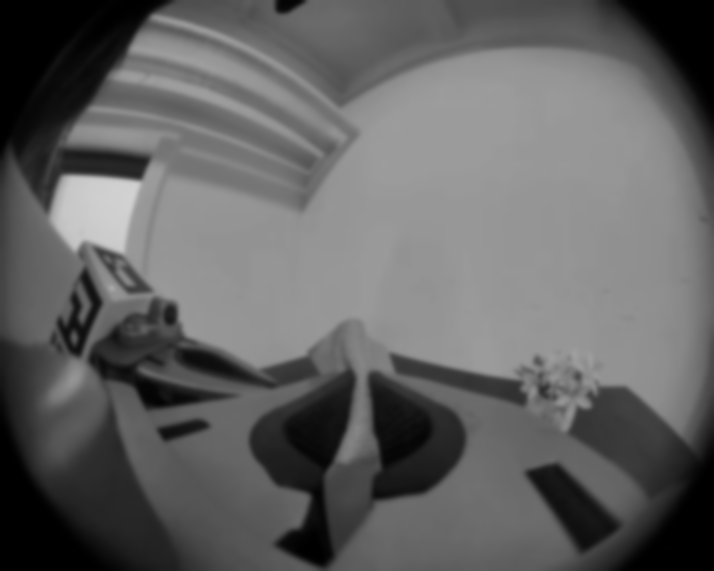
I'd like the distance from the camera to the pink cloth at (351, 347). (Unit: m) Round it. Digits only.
0.12
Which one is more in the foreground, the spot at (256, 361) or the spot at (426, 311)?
spot at (426, 311)
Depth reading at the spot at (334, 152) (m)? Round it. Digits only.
1.06
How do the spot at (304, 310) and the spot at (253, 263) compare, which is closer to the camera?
spot at (253, 263)
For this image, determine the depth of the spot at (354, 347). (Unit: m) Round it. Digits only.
0.12
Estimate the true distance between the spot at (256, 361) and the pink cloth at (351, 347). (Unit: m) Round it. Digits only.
1.21
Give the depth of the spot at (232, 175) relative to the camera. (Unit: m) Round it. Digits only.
0.82
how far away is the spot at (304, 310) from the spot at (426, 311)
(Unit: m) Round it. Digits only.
0.84
